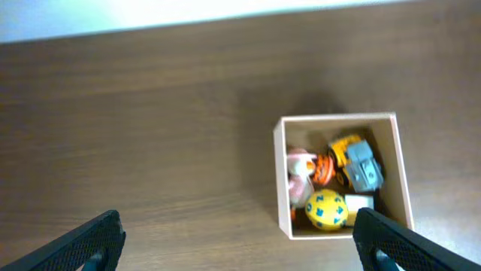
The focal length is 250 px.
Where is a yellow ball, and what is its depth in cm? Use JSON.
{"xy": [326, 208], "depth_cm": 38.6}
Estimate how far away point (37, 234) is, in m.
0.464
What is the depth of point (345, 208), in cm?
38.8
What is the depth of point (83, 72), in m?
0.535
